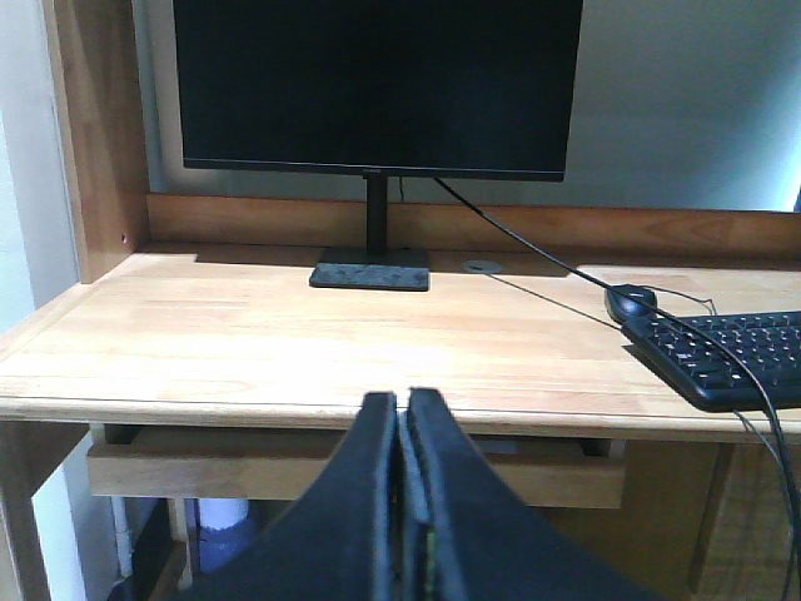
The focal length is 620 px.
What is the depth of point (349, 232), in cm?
105.2
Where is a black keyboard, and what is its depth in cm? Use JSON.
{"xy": [726, 362], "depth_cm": 62.3}
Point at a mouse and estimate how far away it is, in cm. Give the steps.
Position in the image: (628, 302)
Endpoints: (606, 308), (652, 293)
Size in the image = √((652 - 606)² + (308 - 293)²) = 48 px
Real size ≈ 5.9 cm
Distance from the camera = focal length · real size / size in the image = 620 · 5.9 / 48 = 76.2 cm
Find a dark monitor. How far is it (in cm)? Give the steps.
Position in the image: (376, 80)
Endpoints: (182, 145), (567, 145)
Size in the image = 567 - 182 = 385 px
Real size ≈ 53.0 cm
Distance from the camera = focal length · real size / size in the image = 620 · 53.0 / 385 = 85.4 cm
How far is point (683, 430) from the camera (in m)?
0.576
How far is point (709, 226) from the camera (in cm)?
105.1
